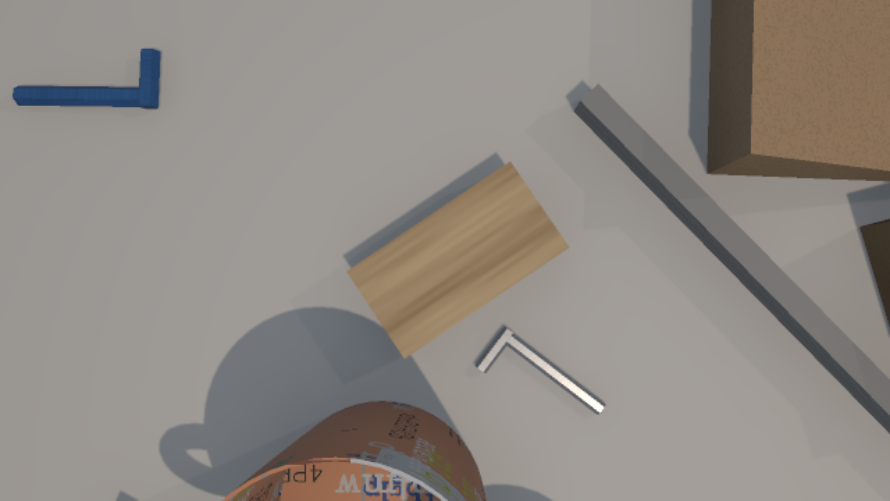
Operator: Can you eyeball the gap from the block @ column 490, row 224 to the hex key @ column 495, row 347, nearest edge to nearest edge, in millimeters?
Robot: 13
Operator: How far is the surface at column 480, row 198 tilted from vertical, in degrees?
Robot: 90
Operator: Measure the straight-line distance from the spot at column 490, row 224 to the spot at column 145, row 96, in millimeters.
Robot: 157
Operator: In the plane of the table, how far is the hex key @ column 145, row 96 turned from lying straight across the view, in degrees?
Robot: 1
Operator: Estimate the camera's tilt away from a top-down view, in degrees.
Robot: 3
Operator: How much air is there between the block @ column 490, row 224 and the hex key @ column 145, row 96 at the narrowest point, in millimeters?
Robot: 110
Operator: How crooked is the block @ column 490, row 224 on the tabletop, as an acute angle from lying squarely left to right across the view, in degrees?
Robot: 34
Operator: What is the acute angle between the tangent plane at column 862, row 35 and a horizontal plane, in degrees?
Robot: 20
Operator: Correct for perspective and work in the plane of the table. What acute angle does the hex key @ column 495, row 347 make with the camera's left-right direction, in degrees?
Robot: 37
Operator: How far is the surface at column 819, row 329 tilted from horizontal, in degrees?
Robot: 1
